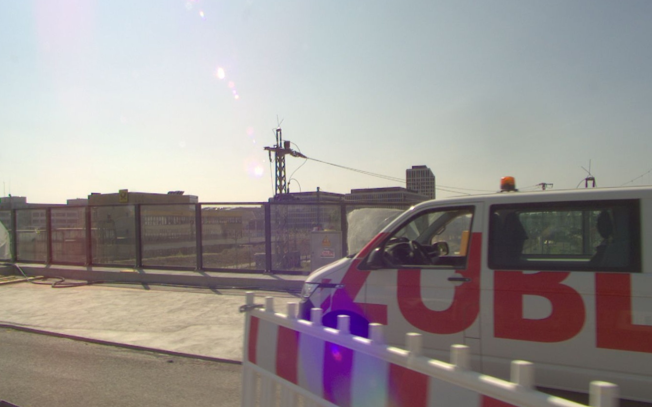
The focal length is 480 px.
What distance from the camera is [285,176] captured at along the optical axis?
2430 cm

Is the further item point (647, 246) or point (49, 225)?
point (49, 225)

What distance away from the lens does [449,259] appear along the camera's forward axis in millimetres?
6201

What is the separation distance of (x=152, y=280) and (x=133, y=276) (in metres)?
0.61

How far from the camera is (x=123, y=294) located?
10.6 metres

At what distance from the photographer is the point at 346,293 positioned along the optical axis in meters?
5.03

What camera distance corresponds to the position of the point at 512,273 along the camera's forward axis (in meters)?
4.27

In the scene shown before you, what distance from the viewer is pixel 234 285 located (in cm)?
1177

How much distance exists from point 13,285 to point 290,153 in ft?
49.2

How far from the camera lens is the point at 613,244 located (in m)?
4.26

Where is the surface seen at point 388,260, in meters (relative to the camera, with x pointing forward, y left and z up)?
(4.85, -0.62, -0.56)

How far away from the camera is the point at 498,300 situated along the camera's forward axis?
4.31m

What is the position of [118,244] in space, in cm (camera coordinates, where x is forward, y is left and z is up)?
(3444, 1555, -291)

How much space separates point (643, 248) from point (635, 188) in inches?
22.6

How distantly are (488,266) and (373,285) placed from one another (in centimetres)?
112

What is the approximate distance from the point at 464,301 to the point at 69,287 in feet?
35.3

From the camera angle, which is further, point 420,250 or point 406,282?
point 420,250

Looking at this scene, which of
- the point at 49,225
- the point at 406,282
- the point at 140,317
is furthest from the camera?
the point at 49,225

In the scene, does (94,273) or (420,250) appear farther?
(94,273)

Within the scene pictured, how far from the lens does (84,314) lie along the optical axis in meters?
8.53

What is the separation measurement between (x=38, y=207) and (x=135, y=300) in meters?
8.01

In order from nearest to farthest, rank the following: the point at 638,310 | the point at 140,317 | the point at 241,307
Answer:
the point at 638,310, the point at 140,317, the point at 241,307

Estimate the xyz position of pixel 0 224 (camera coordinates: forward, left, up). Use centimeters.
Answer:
(1629, 1175, -72)
